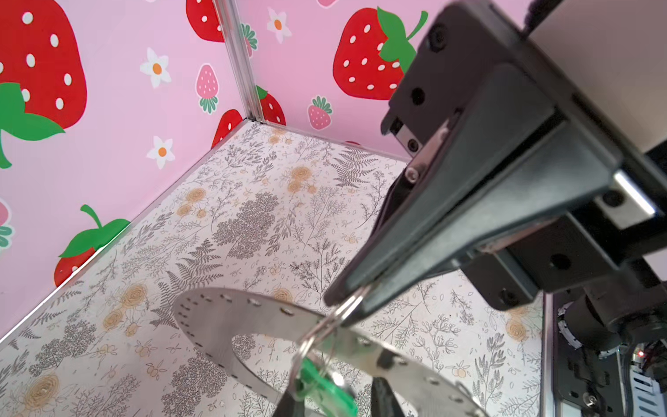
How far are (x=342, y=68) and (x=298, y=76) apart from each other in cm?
12.2

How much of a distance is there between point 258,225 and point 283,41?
0.40 metres

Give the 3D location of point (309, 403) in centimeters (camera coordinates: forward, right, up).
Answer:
(12.2, -1.0, -7.7)

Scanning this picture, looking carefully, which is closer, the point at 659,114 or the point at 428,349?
the point at 659,114

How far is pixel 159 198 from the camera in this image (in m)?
0.64

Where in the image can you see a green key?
[327, 391]

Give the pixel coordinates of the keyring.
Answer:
[314, 340]

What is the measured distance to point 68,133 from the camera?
0.49m

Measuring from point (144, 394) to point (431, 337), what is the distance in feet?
1.29

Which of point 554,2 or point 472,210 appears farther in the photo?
point 554,2

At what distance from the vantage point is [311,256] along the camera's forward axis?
51.2 centimetres

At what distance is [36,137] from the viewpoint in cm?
45.2

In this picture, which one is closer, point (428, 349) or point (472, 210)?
point (472, 210)

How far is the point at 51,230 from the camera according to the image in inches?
19.44

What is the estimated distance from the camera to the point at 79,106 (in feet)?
1.62

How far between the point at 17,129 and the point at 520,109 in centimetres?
61.1

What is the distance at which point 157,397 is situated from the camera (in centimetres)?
38.2

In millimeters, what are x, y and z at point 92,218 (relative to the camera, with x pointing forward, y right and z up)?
(546, -434, -18)

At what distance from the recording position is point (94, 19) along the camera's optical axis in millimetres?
486
